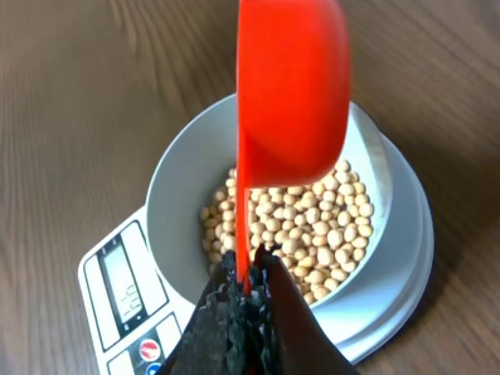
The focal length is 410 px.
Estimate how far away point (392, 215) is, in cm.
20.4
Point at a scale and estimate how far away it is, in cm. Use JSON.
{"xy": [136, 310], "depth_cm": 25.7}
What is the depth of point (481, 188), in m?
0.23
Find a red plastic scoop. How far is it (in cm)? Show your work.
Position in the image: (294, 52)
Edge pixels: (238, 130), (343, 131)
Span in pixels = sqrt((343 - 238)^2 + (131 - 130)^2) = 105 px
Actual span ≈ 2.5 cm
Depth = focal length * actual span / span in pixels = 410 * 2.5 / 105 = 9.8 cm
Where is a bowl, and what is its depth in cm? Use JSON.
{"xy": [198, 159], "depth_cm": 23.4}
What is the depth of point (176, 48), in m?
0.41
